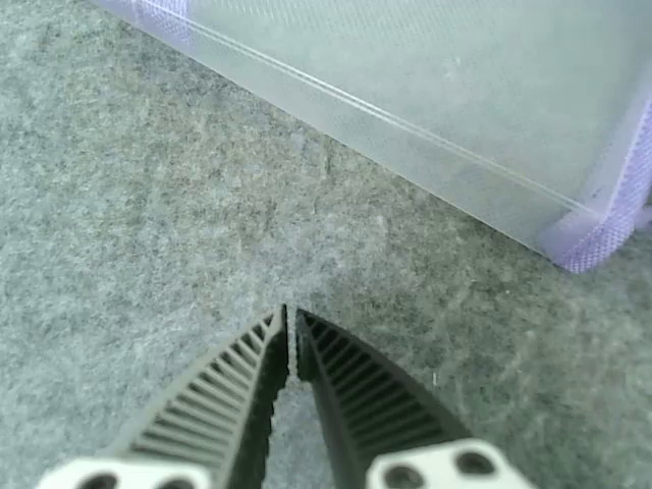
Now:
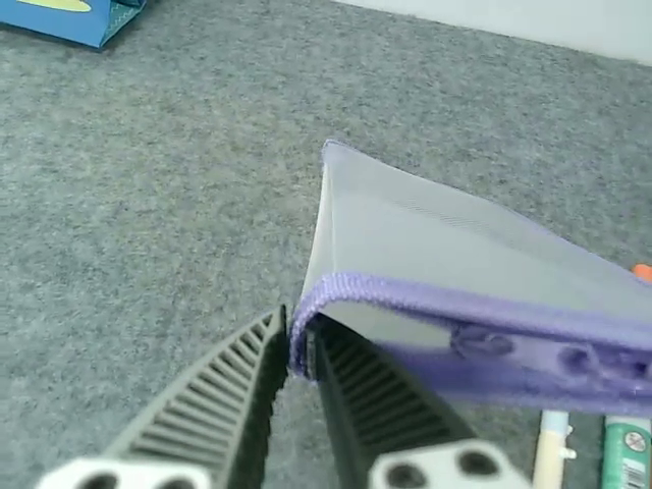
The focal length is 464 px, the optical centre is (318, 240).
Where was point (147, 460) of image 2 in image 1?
on the gripper
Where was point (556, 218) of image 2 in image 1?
out of view
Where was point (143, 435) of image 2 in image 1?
on the gripper
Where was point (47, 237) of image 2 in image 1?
out of view
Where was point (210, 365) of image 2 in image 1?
on the gripper
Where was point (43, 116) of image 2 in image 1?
out of view
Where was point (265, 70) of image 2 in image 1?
out of view
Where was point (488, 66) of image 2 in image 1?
out of view
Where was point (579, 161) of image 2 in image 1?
out of view
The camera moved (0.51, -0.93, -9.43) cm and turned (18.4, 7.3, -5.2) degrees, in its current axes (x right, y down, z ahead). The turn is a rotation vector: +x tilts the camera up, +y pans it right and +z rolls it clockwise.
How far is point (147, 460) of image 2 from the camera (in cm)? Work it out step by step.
Match in image 1: it moves with the camera, so can't triangulate
Depth by eye ≈ 7.8 cm
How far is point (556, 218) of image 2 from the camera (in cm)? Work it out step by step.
Match in image 1: out of view, so can't triangulate
Depth by eye ≈ 28.0 cm
